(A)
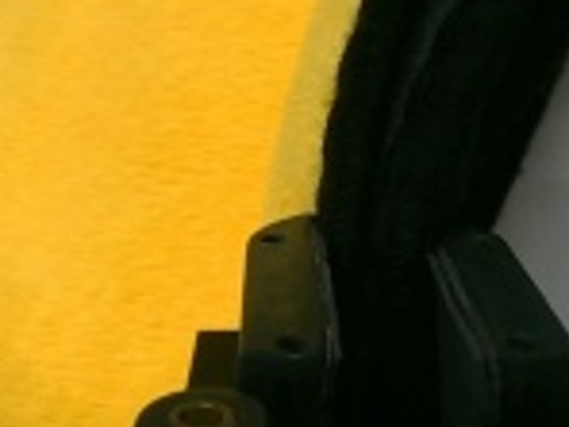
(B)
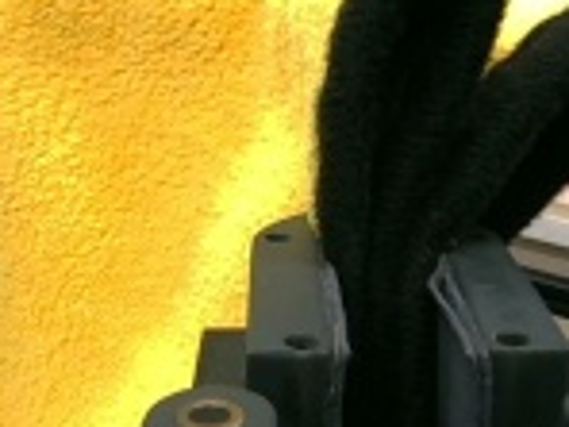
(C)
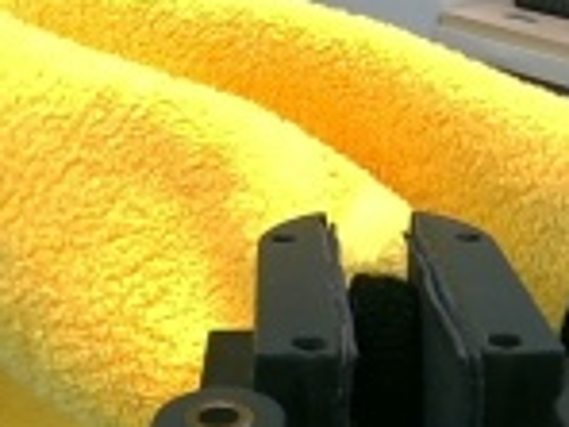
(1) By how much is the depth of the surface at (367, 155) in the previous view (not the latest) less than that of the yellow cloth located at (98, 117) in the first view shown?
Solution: 2.9 inches
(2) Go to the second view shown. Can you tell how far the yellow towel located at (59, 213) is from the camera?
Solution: ~5.5 inches
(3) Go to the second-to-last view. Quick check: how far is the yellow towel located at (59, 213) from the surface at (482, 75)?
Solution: ~3.0 inches
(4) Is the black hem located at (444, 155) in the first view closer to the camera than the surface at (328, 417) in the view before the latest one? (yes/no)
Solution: no
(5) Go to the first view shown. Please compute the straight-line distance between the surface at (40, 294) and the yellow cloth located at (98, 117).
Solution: ~1.5 inches
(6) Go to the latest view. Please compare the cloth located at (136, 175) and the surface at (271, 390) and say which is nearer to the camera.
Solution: the surface at (271, 390)
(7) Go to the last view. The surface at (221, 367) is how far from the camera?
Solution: ~3.5 inches
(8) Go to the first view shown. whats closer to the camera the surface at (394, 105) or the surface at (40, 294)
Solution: the surface at (394, 105)
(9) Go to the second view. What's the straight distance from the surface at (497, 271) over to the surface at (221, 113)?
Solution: ~2.2 inches
